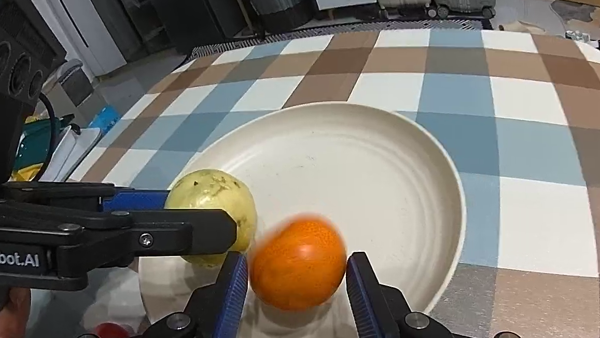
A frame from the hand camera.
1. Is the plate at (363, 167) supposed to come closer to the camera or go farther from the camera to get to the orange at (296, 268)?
closer
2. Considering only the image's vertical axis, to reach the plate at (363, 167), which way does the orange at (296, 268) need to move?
up
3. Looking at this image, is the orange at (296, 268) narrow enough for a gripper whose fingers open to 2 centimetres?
no
